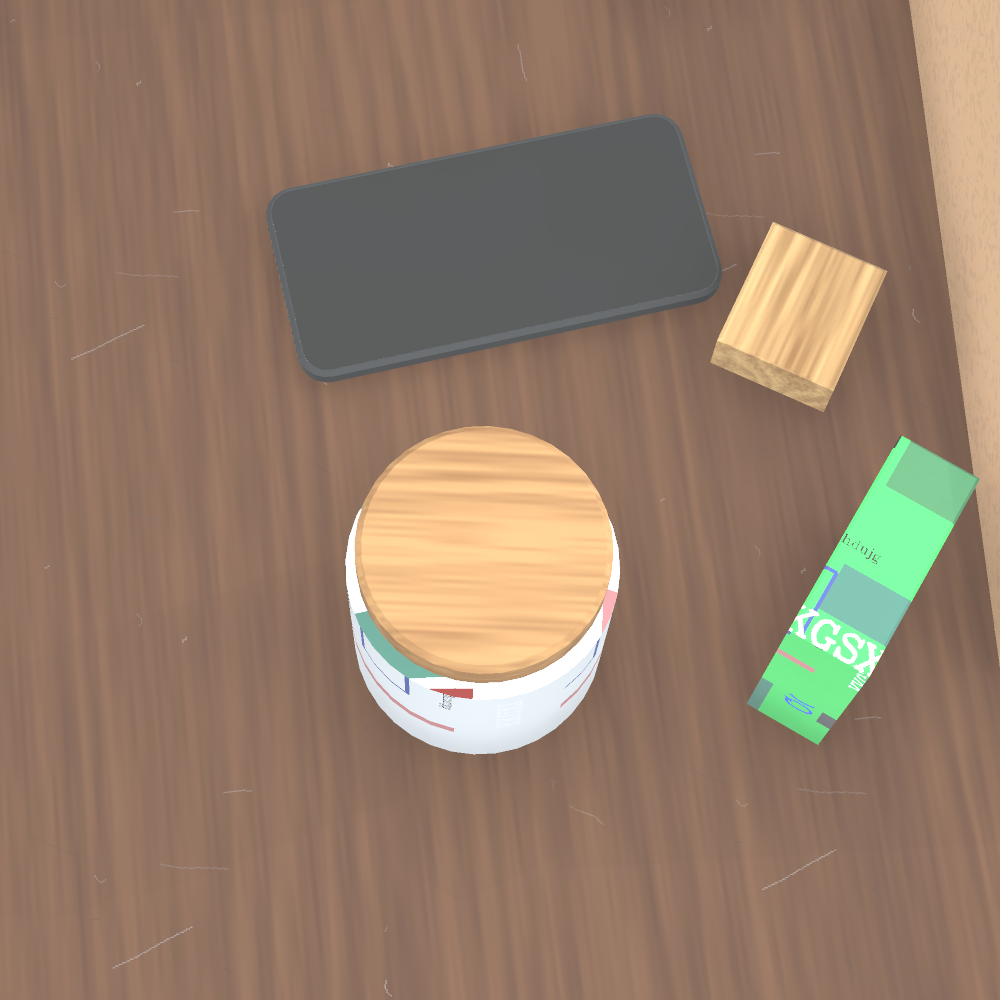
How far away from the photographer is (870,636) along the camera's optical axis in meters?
0.645

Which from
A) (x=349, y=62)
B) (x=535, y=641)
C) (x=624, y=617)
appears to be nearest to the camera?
(x=535, y=641)

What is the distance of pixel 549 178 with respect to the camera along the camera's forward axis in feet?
2.569

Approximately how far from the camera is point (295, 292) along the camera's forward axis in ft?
2.516

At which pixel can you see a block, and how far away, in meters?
[798,316], 0.754 meters

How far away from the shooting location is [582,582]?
63.9 cm

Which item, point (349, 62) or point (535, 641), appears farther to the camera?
point (349, 62)

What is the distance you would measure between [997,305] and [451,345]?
0.182 meters

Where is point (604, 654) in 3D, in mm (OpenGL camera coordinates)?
(34, -51, -738)

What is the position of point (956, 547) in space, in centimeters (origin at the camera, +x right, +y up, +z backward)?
(15.3, -1.6, -75.3)

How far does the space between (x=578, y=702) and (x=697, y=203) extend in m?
0.184

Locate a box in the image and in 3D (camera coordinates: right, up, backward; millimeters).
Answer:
[863, 590], at (105, -26, -649)

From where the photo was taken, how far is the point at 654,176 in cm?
78.4

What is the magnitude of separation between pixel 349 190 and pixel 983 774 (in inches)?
11.50

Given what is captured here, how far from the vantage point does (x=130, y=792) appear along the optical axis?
719 millimetres

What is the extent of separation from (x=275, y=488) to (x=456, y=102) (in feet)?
0.518

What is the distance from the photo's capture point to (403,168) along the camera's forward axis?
0.783 m

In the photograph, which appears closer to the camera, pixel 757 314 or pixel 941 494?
pixel 941 494

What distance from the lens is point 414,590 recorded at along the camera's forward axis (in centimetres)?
63.7
